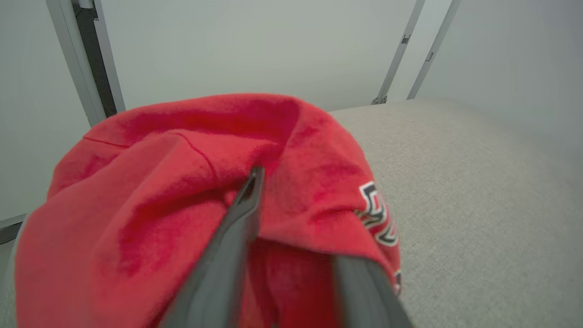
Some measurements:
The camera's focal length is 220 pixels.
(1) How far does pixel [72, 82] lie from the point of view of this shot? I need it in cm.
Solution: In camera coordinates, pixel [72, 82] has a depth of 40.9 cm.
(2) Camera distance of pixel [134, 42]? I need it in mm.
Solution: From the lens, pixel [134, 42] is about 434 mm away.
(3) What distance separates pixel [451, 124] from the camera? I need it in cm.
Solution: The distance from the camera to pixel [451, 124] is 50.8 cm.
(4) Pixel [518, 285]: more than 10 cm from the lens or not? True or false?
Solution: True
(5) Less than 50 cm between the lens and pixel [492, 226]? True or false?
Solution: True
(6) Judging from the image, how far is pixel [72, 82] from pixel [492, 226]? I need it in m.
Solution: The distance from pixel [72, 82] to pixel [492, 226] is 0.719 m.
